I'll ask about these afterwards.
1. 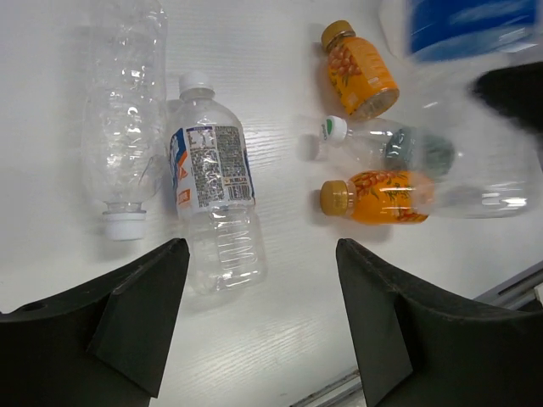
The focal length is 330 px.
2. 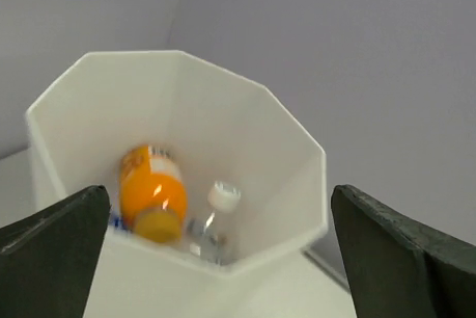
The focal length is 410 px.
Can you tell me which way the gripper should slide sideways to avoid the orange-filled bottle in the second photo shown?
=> Right.
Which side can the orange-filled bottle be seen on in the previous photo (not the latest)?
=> Right.
